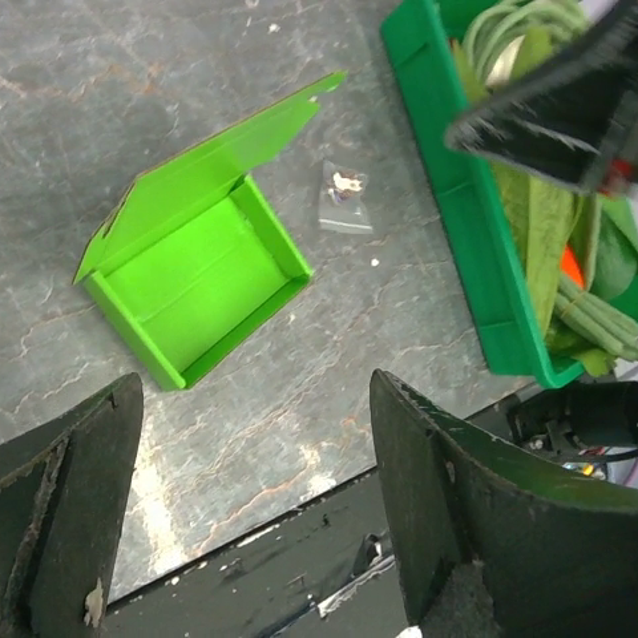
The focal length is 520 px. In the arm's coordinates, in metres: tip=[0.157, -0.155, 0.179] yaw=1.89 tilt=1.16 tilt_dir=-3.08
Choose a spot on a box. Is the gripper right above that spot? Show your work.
Box: at (193, 262)
Where the gripper would land: (101, 414)
Gap right in the picture: about 0.051 m
Gap up in the picture: about 0.098 m
Picture right, in the arm's axes = (cos(yaw), sin(yaw)) = (cos(1.89), sin(1.89)) = (-0.314, 0.949)
Picture up, in the arm's axes = (-sin(yaw), cos(yaw)) = (-0.949, -0.314)
Move = gap right * picture right + gap up * picture up = 0.051 * (-0.314, 0.949) + 0.098 * (-0.949, -0.314) = (-0.109, 0.018) m
Target = tip + move = (0.157, -0.155) + (-0.109, 0.018) = (0.048, -0.137) m
Length of the move = sqrt((-0.109)^2 + 0.018^2) = 0.110 m
Lined up (within 0.02 m)? 0.110 >= 0.02, so no
